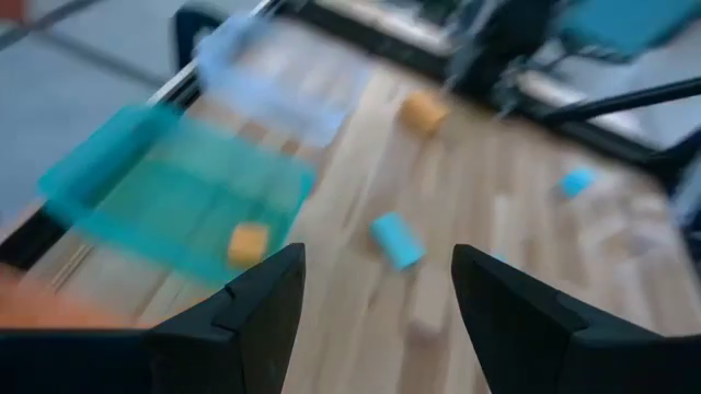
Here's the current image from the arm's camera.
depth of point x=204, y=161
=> 0.383 meters
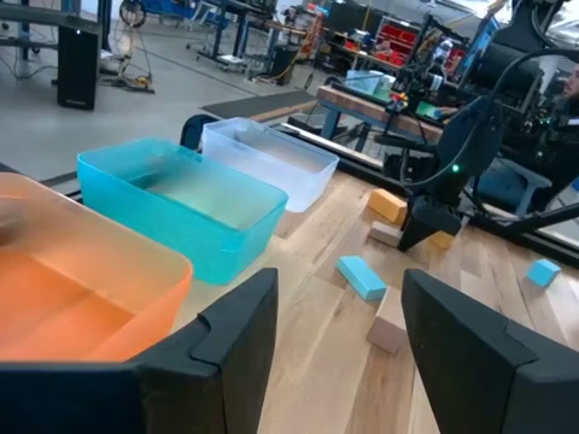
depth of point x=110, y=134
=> 2.943 meters
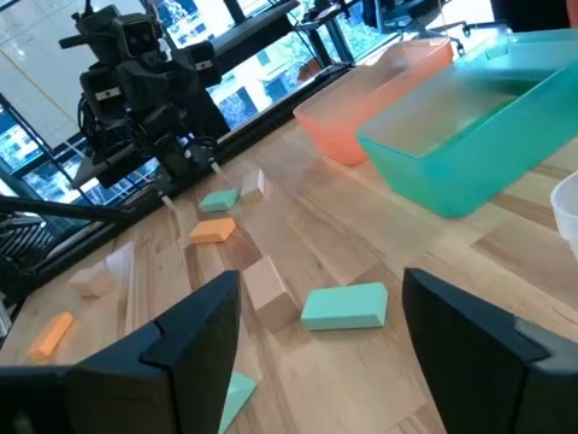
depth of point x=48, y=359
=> 0.478 meters
